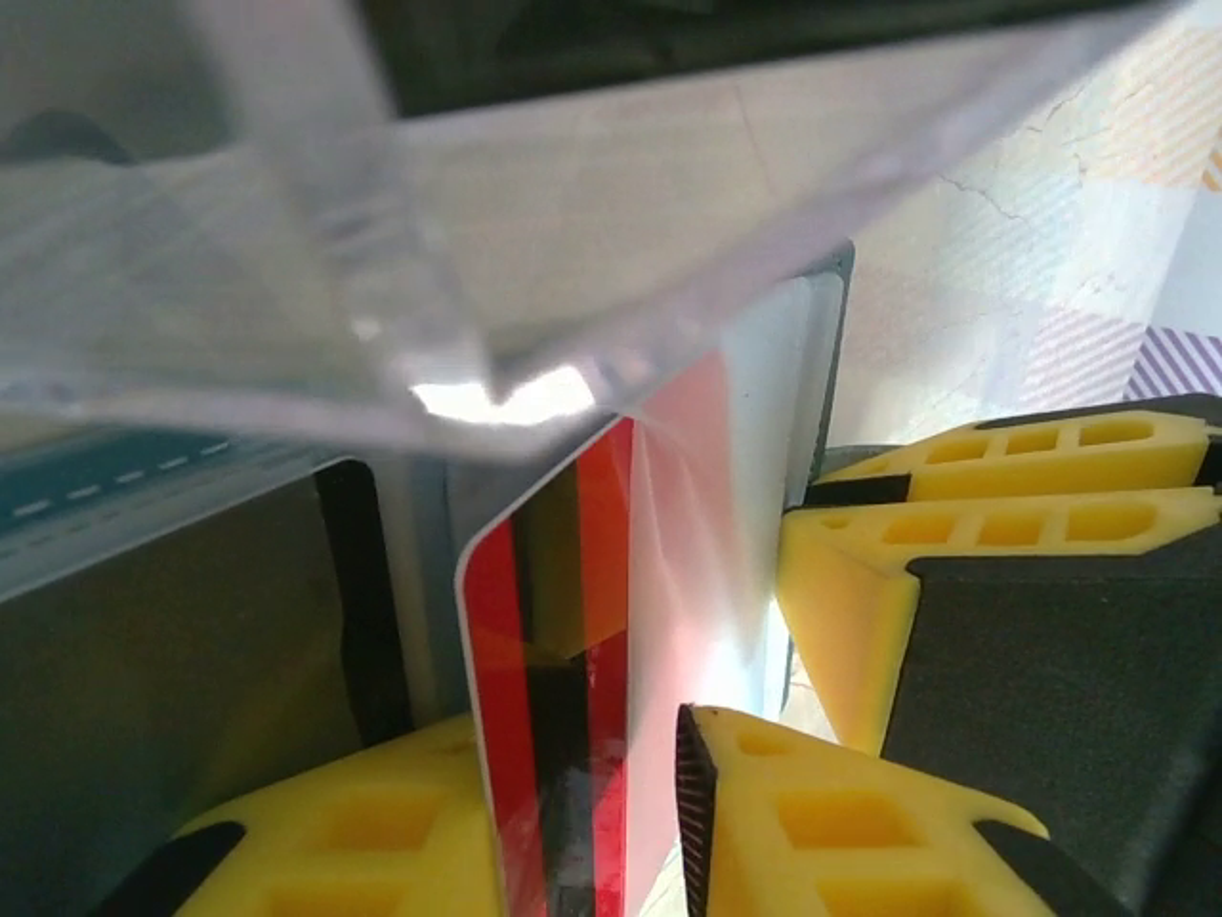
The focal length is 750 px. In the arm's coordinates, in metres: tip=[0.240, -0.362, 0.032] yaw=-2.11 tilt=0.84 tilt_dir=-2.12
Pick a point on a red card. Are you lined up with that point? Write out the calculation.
Red card: pixel (554, 650)
Going straight down, the gripper lands at: (606, 744)
Offset right in the image ≈ -0.009 m
Offset up in the image ≈ 0.021 m
Image right, in the arm's axes = (cos(yaw), sin(yaw)) = (cos(-2.11), sin(-2.11)) = (-0.513, -0.858)
Image up, in the arm's axes = (-sin(yaw), cos(yaw)) = (0.858, -0.513)
Move = offset right * image right + offset up * image up = -0.009 * (-0.513, -0.858) + 0.021 * (0.858, -0.513) = (0.023, -0.003) m
Goal = tip + move = (0.240, -0.362) + (0.023, -0.003) = (0.263, -0.365) m
Distance to move = sqrt(0.023^2 + (-0.003)^2) = 0.023 m
Lined up (within 0.02 m)? 0.023 >= 0.02, so no
